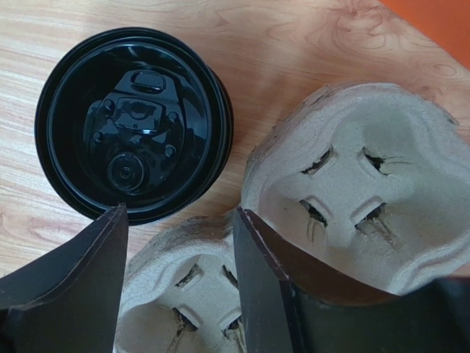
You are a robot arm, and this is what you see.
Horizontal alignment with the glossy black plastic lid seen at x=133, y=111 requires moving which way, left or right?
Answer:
left
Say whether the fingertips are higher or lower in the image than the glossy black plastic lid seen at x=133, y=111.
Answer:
lower
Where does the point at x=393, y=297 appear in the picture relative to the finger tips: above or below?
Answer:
below
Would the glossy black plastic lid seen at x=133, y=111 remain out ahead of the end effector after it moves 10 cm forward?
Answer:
nope
